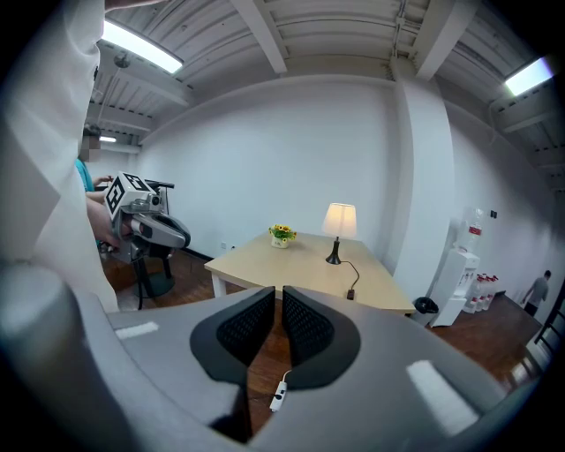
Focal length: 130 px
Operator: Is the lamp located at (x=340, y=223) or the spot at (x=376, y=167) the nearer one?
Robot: The lamp located at (x=340, y=223) is closest.
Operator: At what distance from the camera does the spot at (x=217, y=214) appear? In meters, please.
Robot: Looks like 1.790 meters.
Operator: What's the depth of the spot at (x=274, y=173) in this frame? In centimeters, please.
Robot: The spot at (x=274, y=173) sits about 144.1 centimeters away.
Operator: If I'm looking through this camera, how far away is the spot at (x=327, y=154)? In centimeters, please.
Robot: The camera is 123.3 centimeters from the spot at (x=327, y=154).
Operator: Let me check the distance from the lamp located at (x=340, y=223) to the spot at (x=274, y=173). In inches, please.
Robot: It comes to 40.9 inches.
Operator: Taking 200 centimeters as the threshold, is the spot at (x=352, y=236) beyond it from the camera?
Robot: No
